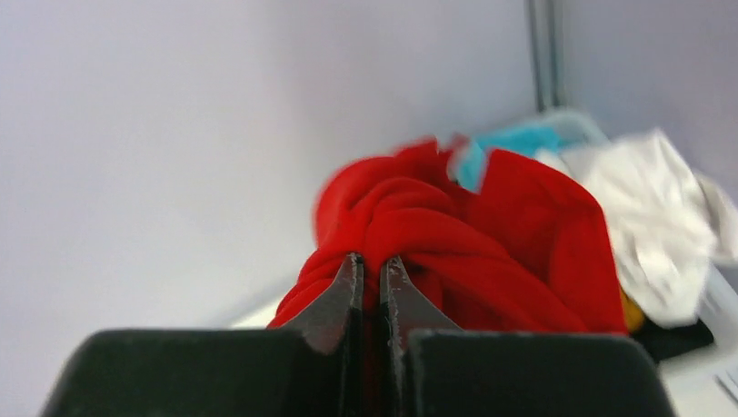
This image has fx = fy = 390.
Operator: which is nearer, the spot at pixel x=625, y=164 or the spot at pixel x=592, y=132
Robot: the spot at pixel x=625, y=164
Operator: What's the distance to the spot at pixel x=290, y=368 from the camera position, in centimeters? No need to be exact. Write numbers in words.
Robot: three centimetres
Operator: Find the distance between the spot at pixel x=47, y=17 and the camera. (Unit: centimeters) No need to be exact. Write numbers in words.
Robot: thirty-two centimetres
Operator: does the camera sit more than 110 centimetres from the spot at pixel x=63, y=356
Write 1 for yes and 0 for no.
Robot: 0
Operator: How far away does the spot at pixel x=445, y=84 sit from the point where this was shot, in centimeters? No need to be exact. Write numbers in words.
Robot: forty-nine centimetres
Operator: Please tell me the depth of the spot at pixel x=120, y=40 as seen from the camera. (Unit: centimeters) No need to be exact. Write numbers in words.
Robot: thirty-four centimetres
